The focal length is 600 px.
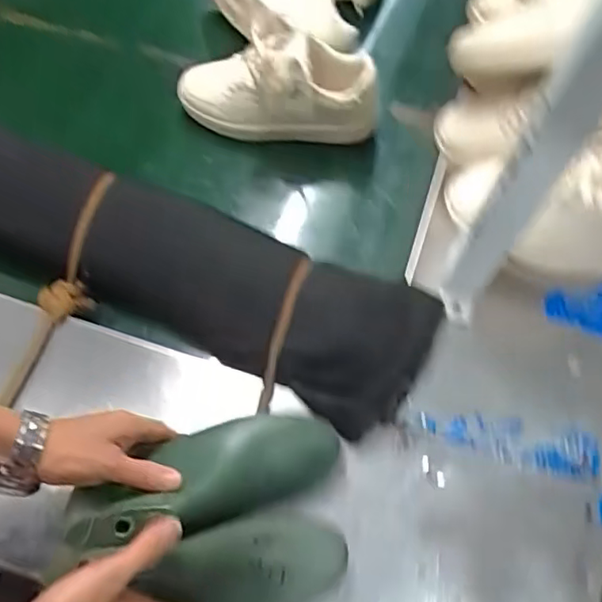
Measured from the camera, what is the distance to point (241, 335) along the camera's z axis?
2.094 ft

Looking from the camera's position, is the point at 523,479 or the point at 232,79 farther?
the point at 232,79

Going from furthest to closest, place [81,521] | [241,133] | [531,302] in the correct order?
[241,133], [531,302], [81,521]

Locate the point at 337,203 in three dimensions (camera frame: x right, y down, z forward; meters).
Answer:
(0.049, -0.132, 0.811)

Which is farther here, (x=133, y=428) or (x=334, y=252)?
(x=334, y=252)

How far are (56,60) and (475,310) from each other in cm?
68.7

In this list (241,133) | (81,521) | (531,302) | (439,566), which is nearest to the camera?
(81,521)

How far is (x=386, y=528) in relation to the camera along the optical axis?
571 millimetres

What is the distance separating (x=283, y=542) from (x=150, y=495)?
121 millimetres

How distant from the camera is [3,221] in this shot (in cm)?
73.4

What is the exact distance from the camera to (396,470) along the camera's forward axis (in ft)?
1.930

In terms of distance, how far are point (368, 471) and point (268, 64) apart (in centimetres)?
46.7

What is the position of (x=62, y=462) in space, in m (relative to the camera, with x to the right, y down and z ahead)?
(-0.180, 0.122, 0.451)

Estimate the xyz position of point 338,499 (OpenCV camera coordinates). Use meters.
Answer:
(0.036, 0.192, 0.579)

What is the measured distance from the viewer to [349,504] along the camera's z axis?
1.896 feet

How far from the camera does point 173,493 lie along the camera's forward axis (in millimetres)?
480

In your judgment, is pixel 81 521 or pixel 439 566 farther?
pixel 439 566

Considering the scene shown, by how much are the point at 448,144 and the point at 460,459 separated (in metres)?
0.364

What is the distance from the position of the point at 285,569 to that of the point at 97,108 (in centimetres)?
65.5

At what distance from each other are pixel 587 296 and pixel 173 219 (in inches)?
18.47

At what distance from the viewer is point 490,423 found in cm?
61.1

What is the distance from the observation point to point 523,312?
687mm

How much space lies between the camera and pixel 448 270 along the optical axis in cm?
63.0
